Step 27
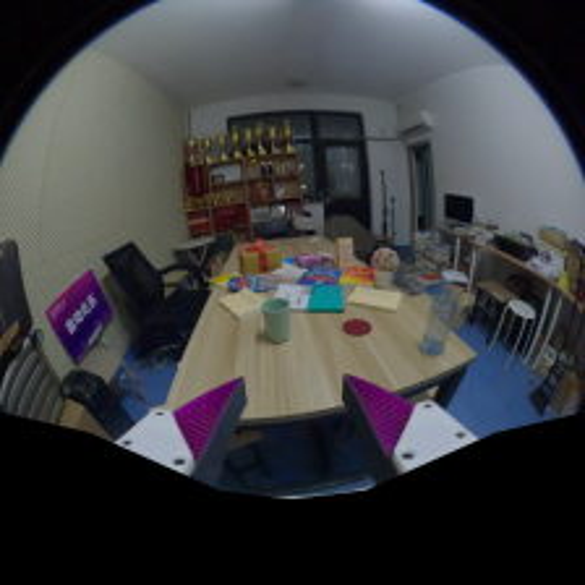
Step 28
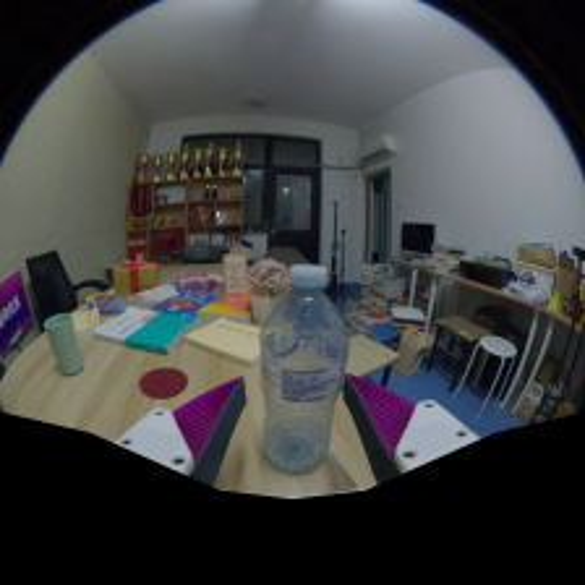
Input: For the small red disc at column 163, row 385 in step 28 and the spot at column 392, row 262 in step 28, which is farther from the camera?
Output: The spot at column 392, row 262 in step 28.
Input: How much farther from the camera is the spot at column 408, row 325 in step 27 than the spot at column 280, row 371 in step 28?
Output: 1.7ft.
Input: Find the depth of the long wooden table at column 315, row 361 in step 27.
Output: Approx. 1.8ft.
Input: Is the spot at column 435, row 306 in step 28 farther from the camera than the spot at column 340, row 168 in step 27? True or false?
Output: False.
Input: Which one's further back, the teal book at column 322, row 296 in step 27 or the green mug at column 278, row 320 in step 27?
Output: The teal book.
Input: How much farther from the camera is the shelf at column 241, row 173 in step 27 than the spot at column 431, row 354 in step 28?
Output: 5.3ft.
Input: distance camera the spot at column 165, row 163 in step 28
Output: Approx. 8.7ft.
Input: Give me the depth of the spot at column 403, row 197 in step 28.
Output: Approx. 8.8ft.
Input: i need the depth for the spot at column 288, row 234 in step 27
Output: Approx. 8.9ft.
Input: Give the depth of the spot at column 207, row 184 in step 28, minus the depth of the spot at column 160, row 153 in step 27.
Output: 2.8ft.
